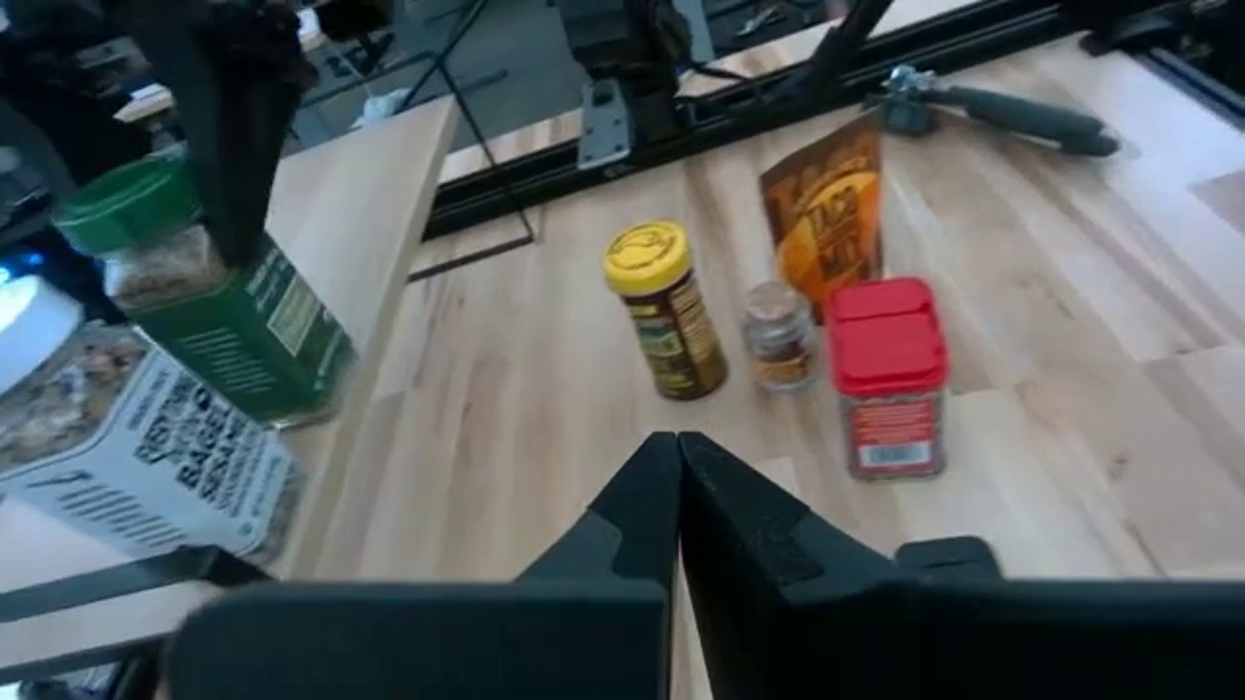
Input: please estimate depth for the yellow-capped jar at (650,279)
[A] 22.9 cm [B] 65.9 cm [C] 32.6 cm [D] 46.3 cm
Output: C
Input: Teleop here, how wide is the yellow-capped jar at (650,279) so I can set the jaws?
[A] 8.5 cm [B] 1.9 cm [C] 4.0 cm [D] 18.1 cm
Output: C
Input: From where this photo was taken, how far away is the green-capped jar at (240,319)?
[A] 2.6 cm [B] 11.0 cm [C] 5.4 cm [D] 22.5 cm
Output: D
